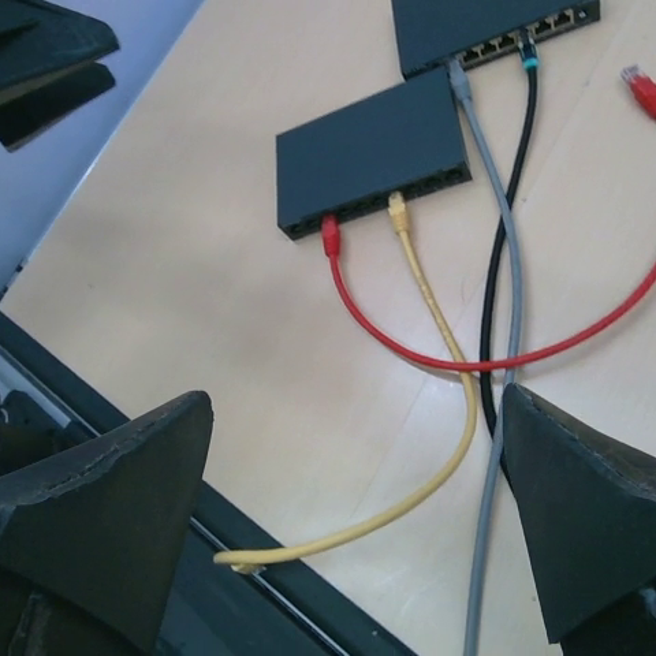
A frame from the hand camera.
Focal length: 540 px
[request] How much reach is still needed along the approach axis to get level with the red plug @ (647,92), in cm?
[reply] 27.7
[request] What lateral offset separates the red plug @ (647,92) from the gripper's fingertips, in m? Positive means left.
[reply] -0.192
